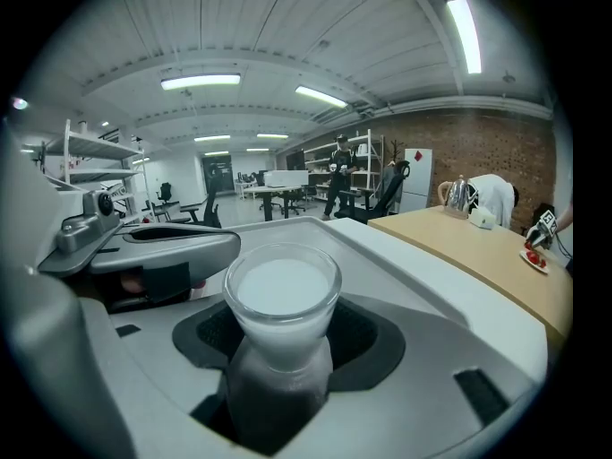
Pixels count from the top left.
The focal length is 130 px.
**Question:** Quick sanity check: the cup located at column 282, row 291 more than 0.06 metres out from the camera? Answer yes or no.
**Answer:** Yes.

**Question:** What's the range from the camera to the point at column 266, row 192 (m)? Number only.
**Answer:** 2.00

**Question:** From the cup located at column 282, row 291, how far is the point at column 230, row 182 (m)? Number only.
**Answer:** 6.69

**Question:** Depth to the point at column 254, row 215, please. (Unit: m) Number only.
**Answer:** 3.38

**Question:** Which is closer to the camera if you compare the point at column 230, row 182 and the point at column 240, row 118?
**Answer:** point at column 240, row 118

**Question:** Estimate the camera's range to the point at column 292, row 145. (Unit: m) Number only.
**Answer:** 5.51

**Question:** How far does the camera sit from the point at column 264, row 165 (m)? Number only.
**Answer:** 5.79

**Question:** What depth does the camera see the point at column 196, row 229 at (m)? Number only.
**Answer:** 0.12

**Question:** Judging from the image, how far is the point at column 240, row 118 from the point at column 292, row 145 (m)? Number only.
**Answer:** 2.75

